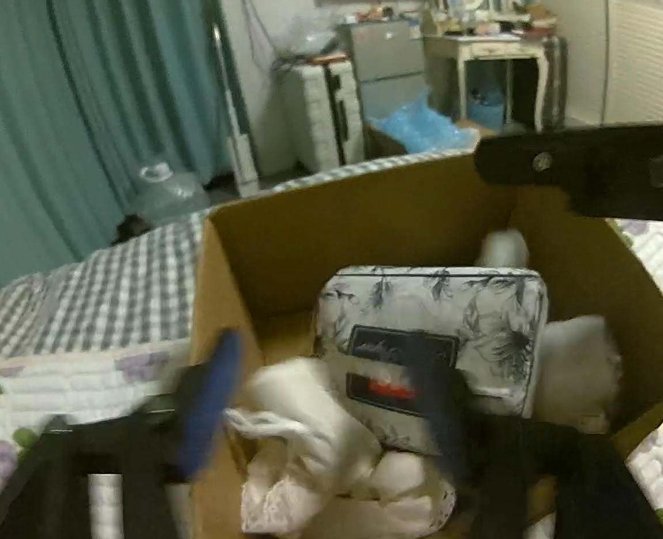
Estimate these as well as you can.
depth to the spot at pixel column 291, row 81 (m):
1.58
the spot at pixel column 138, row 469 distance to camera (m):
0.05
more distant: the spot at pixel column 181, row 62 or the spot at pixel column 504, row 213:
spot at pixel column 181, row 62
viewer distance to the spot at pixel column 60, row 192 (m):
1.12
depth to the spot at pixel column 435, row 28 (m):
1.64
